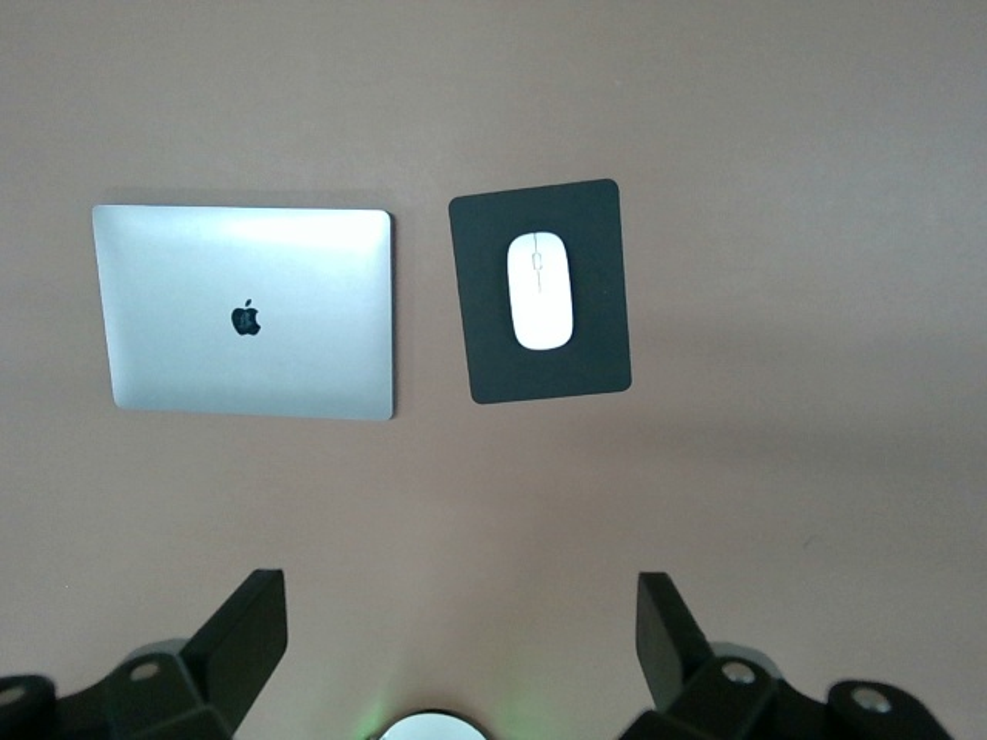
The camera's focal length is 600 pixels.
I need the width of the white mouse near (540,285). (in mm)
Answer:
Approximately 57 millimetres
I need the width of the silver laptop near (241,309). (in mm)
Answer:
Approximately 211 millimetres
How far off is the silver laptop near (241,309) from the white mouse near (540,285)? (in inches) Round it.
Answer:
Approximately 12 inches
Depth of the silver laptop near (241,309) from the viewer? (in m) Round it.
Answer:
Approximately 0.61 metres
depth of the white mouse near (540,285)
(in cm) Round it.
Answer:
Approximately 57 centimetres
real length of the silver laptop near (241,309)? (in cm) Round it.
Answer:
Approximately 31 centimetres
